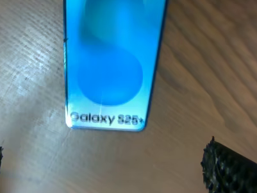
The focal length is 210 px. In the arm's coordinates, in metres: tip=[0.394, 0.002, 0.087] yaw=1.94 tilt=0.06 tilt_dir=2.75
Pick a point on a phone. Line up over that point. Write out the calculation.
Phone: at (112, 52)
Where the gripper would land: (97, 77)
Offset right in the image ≈ 0.011 m
Offset up in the image ≈ 0.022 m
Image right, in the arm's axes = (cos(yaw), sin(yaw)) = (cos(1.94), sin(1.94)) = (-0.361, 0.933)
Image up, in the arm's axes = (-sin(yaw), cos(yaw)) = (-0.933, -0.361)
Move = offset right * image right + offset up * image up = 0.011 * (-0.361, 0.933) + 0.022 * (-0.933, -0.361) = (-0.024, 0.002) m
New position = tip + move = (0.394, 0.002) + (-0.024, 0.002) = (0.370, 0.004) m
Distance to move = sqrt((-0.024)^2 + 0.002^2) = 0.024 m
Lined up to begin with (within 0.02 m)? 0.024 >= 0.02, so no
